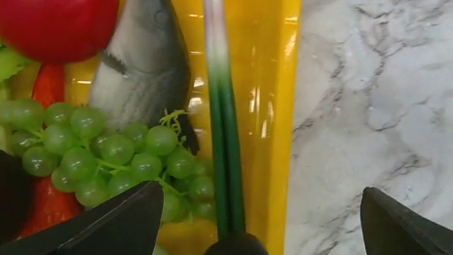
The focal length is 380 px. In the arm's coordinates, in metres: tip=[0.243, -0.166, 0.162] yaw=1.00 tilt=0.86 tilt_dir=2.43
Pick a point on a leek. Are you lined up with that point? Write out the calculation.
Leek: pixel (225, 136)
Where the gripper would land, going straight down: (241, 172)
Error right in the picture ≈ -0.010 m
Error up in the picture ≈ 0.025 m
Picture right, in the arm's axes = (cos(yaw), sin(yaw)) = (cos(1.00), sin(1.00)) = (0.540, 0.841)
Picture up, in the arm's axes = (-sin(yaw), cos(yaw)) = (-0.841, 0.540)
Move = error right × picture right + error up × picture up = -0.010 × (0.540, 0.841) + 0.025 × (-0.841, 0.540) = (-0.026, 0.005) m
Goal = tip + move = (0.243, -0.166) + (-0.026, 0.005) = (0.217, -0.161) m
Length of the move = √((-0.026)² + 0.005²) = 0.026 m
Lined up (within 0.02 m)? 0.026 ≥ 0.02, so no
